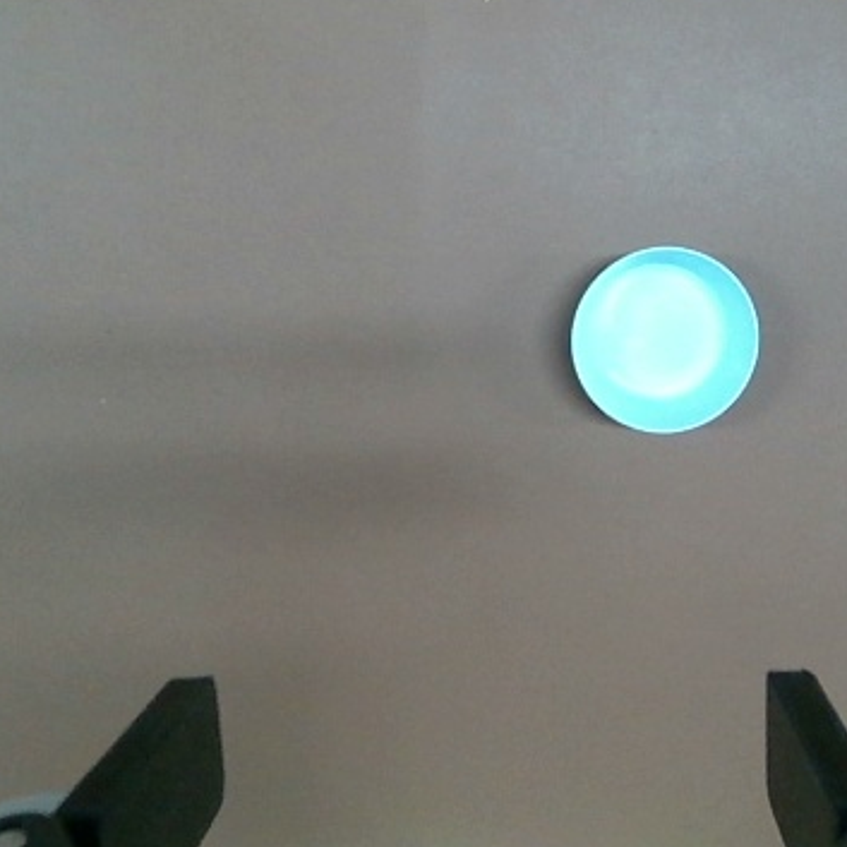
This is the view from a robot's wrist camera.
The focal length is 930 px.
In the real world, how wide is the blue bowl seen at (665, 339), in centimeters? about 12.4cm
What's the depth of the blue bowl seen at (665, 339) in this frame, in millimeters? about 624mm
